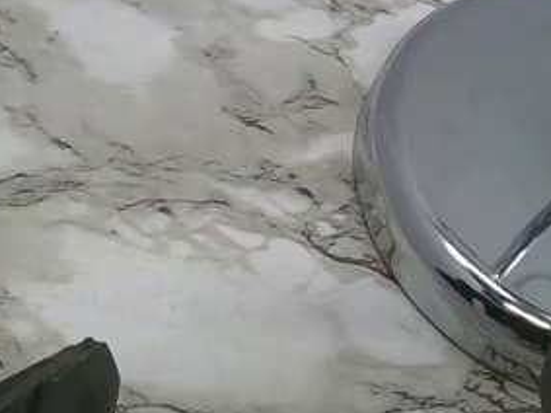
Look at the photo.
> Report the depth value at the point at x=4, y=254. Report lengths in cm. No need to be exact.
21 cm
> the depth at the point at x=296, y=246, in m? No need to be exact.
0.22 m
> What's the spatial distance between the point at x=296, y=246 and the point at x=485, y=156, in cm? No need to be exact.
6 cm
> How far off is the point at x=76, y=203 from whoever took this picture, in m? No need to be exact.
0.22 m
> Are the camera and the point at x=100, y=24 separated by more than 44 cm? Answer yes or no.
no
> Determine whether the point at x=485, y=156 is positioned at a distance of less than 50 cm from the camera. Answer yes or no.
yes
